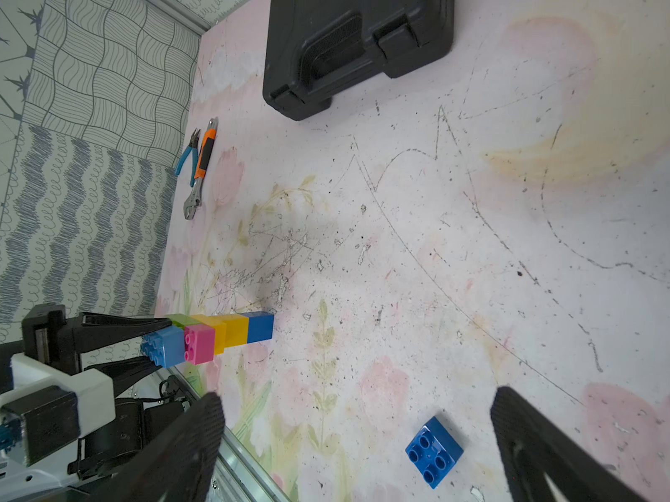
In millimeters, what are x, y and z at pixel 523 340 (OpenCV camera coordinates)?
(142, 63, 203)

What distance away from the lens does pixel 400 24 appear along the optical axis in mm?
236

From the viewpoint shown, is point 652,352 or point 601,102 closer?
point 652,352

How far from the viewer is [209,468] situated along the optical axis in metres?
0.091

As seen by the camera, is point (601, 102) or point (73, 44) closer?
point (601, 102)

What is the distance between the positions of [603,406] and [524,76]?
9.18 inches

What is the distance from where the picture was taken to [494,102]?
23.1 centimetres

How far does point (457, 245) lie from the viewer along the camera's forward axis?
0.794 feet

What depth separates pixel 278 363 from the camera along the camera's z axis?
1.281 feet

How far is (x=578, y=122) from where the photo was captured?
191 mm

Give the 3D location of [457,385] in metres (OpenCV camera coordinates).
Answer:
(0.104, 0.105, 0.232)

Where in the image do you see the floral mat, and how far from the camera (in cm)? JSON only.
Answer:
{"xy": [522, 217], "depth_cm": 21.0}

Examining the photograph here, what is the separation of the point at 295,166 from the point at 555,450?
39.4 centimetres

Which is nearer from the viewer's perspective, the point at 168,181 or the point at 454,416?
the point at 454,416

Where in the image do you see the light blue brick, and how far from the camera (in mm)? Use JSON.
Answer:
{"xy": [169, 346], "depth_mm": 300}

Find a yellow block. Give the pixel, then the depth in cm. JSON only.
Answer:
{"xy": [225, 334], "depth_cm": 33.5}

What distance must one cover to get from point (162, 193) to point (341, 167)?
23.05 inches

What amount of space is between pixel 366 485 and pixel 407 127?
13.45 inches

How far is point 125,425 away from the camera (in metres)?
0.458

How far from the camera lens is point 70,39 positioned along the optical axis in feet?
1.900
